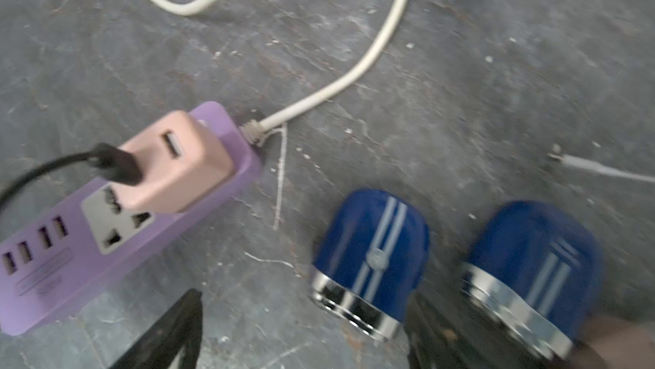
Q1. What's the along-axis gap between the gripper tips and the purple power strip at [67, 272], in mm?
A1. Around 35mm

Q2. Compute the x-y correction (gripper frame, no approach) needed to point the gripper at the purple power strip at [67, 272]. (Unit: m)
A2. 0.130m to the left; 0.028m down

